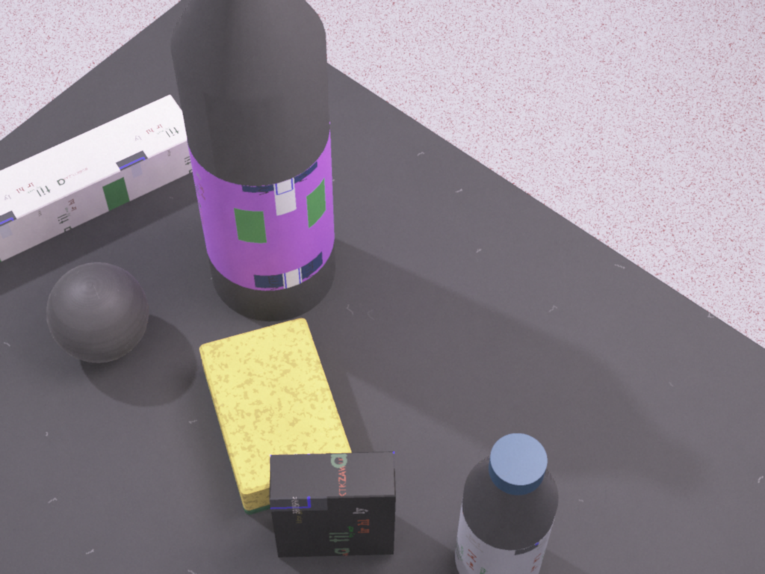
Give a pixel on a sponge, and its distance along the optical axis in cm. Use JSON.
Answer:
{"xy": [270, 403], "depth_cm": 85.9}

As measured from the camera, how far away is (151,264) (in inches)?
37.67

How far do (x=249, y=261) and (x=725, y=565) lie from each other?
1.169ft

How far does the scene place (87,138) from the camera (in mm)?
970

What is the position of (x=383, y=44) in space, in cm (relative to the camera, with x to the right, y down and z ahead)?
(0.2, -38.6, 214.5)

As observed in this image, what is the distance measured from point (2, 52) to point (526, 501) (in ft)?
5.374

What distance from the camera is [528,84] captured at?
2102 millimetres

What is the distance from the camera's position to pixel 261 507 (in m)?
0.851

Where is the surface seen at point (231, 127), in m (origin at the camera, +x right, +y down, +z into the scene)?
(-0.085, -0.090, 0.757)

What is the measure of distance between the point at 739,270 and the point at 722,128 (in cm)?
26.2

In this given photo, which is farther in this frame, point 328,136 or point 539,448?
point 328,136

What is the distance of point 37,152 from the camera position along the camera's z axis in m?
1.011

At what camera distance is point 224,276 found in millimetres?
905

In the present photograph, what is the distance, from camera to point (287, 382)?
2.845 feet

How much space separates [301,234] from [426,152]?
7.49 inches

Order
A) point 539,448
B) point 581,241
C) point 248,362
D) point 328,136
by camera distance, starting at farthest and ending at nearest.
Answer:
point 581,241 → point 248,362 → point 328,136 → point 539,448

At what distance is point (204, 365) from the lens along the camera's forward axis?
876 millimetres

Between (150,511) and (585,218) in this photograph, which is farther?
(585,218)
